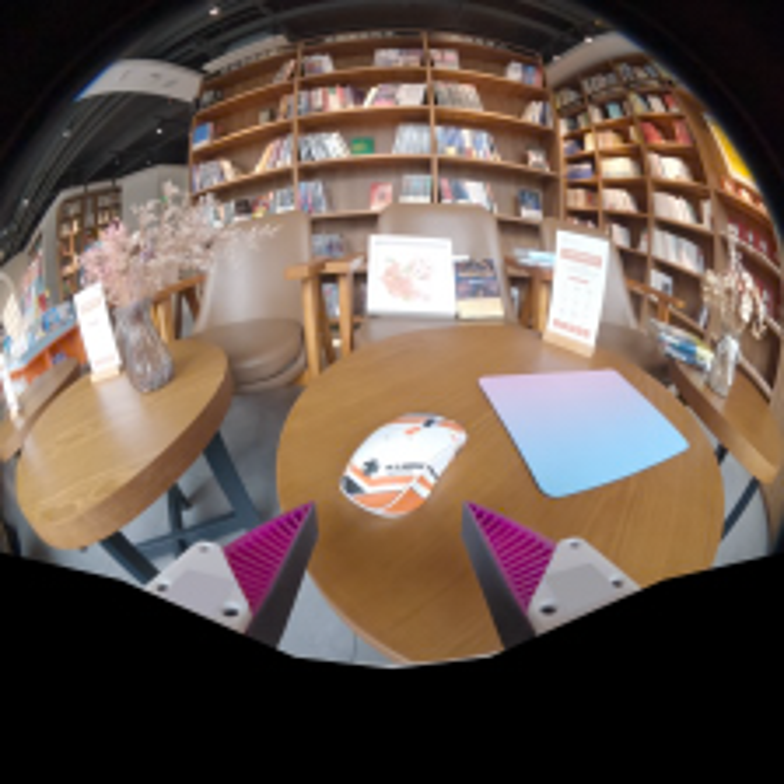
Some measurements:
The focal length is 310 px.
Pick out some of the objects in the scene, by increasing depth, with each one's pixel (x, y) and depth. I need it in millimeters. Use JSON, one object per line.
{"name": "white orange computer mouse", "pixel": [397, 467], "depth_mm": 225}
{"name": "pink blue mouse pad", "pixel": [582, 432], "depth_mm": 291}
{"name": "glass vase", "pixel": [145, 358], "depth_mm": 359}
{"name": "white sign card", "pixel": [582, 260], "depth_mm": 416}
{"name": "beige chair", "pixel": [621, 334], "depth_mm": 879}
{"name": "book", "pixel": [477, 285], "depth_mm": 946}
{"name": "white sign card", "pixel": [404, 274], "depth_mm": 955}
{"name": "beige chair", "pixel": [470, 229], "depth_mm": 977}
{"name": "beige chair", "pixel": [260, 292], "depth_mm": 1010}
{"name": "book", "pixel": [362, 145], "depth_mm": 1523}
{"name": "book", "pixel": [530, 201], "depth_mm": 1621}
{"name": "book", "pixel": [379, 190], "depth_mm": 1728}

